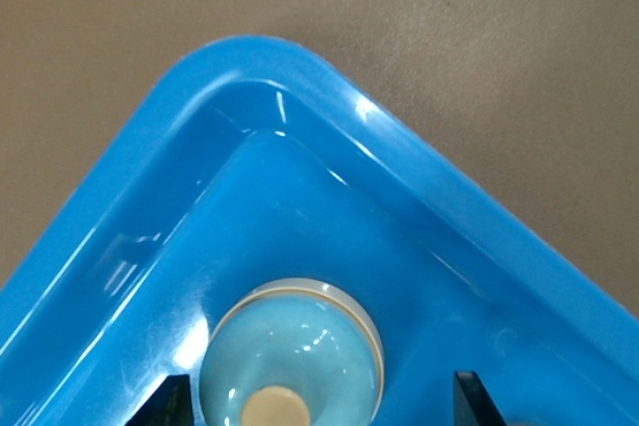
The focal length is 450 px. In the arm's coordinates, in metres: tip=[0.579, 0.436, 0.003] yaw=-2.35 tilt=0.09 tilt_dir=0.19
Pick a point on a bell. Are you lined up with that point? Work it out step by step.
Bell: pixel (290, 386)
Where the gripper would land: (321, 381)
Error right in the image ≈ -0.006 m
Error up in the image ≈ 0.011 m
Image right, in the arm's axes = (cos(yaw), sin(yaw)) = (cos(-2.35), sin(-2.35)) = (-0.703, -0.711)
Image up, in the arm's axes = (-sin(yaw), cos(yaw)) = (0.711, -0.703)
Move = error right · image right + error up · image up = -0.006 · (-0.703, -0.711) + 0.011 · (0.711, -0.703) = (0.012, -0.003) m
Target = tip + move = (0.579, 0.436) + (0.012, -0.003) = (0.591, 0.433) m
Distance to move = √(0.012² + (-0.003)²) = 0.012 m
Lined up (within 0.02 m)? 0.012 < 0.02, so yes
